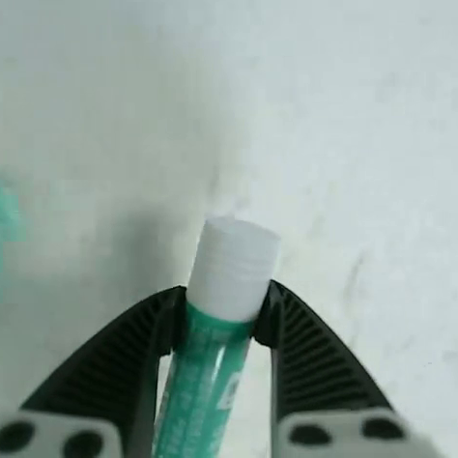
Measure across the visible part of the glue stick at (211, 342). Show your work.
Real size ≈ 1.9 cm
Edges: (185, 335), (246, 352)
Apparent size = √((246 - 185)² + (352 - 335)²) = 63 px
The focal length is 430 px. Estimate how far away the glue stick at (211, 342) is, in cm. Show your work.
Depth = focal length · real size / apparent size = 430 · 1.9 / 63 = 13.0 cm
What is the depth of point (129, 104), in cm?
14.3
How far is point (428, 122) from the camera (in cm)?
14.5
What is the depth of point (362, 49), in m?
0.138
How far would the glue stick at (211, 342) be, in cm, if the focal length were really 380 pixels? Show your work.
Depth = focal length · real size / apparent size = 380 · 1.9 / 63 = 11.5 cm
